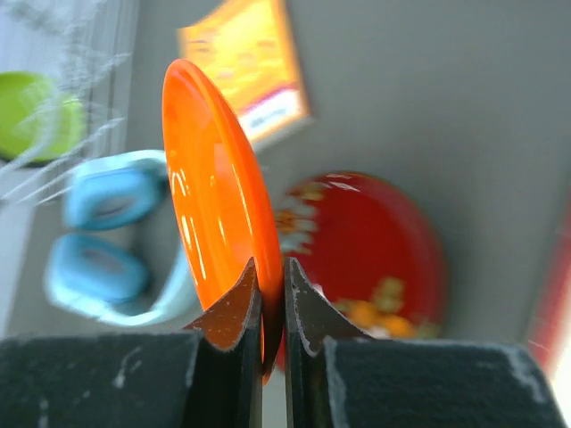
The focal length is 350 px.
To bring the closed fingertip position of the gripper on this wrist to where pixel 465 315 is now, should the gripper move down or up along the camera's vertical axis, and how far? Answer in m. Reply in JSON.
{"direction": "down", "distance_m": 0.040}

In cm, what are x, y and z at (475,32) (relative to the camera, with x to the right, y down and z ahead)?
(13.3, -12.8, 24.0)

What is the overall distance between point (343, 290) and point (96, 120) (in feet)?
1.728

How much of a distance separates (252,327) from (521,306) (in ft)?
0.607

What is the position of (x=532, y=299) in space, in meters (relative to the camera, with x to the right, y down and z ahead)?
(0.138, 0.046, 0.193)

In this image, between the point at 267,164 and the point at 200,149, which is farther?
the point at 267,164

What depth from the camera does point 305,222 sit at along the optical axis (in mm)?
280

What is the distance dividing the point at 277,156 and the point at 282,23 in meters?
0.135

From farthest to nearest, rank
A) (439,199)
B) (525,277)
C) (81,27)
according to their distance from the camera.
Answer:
(81,27)
(439,199)
(525,277)

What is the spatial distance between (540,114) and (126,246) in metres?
0.444

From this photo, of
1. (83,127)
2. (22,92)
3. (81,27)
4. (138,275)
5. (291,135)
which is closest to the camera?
(291,135)

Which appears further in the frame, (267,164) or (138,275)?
(138,275)

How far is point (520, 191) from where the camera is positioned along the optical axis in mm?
207

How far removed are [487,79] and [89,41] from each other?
0.732 metres

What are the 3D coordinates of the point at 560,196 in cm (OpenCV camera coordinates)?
(15.5, -1.1, 19.4)

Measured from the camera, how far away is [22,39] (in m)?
0.724

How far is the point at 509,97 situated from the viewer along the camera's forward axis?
8.66 inches

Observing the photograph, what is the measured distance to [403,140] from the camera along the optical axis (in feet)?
0.842

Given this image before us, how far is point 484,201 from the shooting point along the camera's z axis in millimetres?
217

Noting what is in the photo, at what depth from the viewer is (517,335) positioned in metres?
0.193

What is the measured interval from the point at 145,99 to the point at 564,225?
0.499 metres

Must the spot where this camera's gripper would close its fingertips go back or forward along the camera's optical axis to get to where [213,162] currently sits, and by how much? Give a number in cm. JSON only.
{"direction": "forward", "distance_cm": 5.2}

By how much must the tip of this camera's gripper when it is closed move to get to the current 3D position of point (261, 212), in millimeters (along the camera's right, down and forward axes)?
(-3, -21, -44)

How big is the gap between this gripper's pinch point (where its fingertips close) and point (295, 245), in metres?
0.134

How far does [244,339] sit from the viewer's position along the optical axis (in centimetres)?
6.8

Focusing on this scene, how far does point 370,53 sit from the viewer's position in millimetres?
288

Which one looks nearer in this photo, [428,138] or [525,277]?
[525,277]
